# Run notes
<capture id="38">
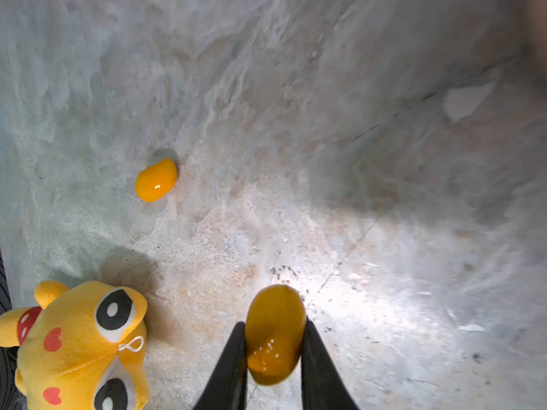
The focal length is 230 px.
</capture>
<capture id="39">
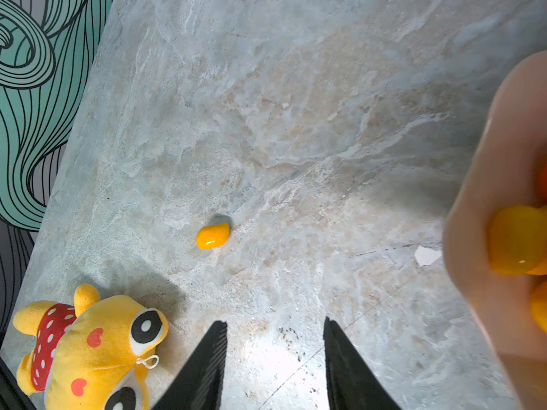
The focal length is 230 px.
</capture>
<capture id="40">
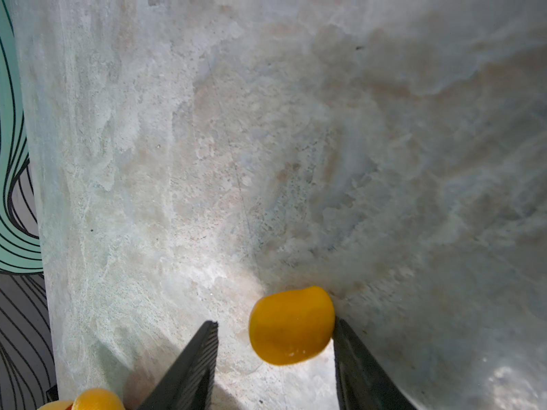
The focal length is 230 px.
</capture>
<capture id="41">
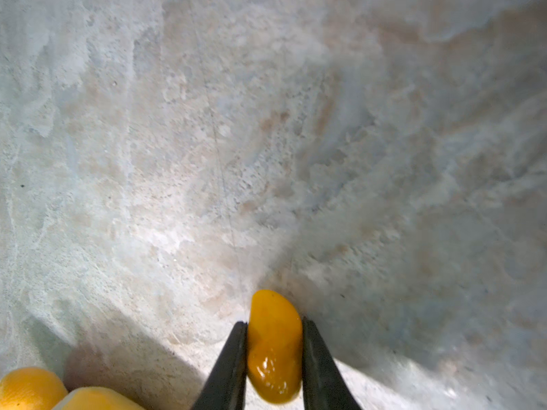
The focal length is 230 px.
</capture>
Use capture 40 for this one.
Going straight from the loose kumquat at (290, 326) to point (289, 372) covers 4.2 centimetres.
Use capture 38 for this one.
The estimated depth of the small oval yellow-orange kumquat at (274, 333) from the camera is 8.0 centimetres.
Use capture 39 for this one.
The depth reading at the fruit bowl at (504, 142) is 14.0 centimetres.
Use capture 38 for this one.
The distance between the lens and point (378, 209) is 13.5 centimetres.
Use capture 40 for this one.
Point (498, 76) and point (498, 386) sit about 8.6 centimetres from each other.
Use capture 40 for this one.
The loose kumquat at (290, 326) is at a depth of 8.8 centimetres.
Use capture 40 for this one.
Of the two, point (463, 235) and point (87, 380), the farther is point (87, 380).
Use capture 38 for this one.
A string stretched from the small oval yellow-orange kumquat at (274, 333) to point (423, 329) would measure 10.8 centimetres.
